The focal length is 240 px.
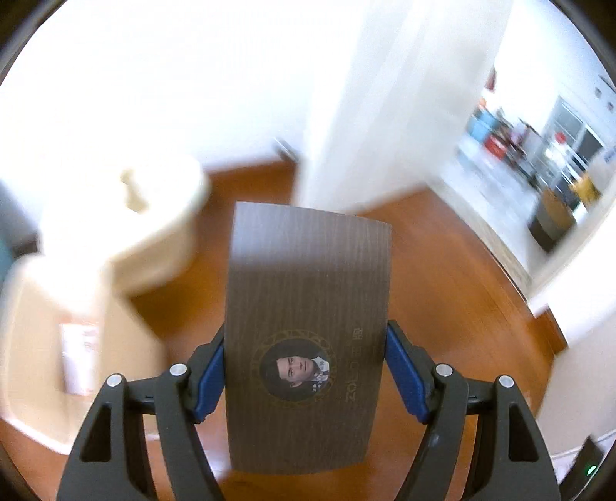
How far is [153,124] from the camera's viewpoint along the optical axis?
43.0 centimetres

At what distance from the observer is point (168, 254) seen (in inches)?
17.64

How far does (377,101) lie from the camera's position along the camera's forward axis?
43.7 cm

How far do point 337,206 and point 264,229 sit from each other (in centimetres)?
61.7

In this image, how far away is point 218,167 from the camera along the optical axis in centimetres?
65.3

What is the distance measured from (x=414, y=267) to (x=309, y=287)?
2.177ft

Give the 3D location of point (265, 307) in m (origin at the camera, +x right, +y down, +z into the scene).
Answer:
(-0.017, 0.019, 0.094)

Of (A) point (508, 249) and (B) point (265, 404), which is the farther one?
(A) point (508, 249)

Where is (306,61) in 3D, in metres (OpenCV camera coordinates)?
(-0.001, -0.568, 0.497)

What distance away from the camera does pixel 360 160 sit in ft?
1.904

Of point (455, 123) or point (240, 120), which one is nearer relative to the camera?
point (240, 120)

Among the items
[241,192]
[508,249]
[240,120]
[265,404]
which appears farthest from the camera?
[508,249]

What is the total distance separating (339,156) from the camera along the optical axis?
0.517m

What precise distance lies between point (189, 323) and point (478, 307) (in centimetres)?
83.5

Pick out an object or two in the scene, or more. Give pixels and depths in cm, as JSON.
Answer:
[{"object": "brown card", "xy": [308, 308], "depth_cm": 9.7}]

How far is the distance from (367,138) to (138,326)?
0.611 m

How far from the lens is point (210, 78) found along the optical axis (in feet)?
1.383

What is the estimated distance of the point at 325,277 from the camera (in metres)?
0.100
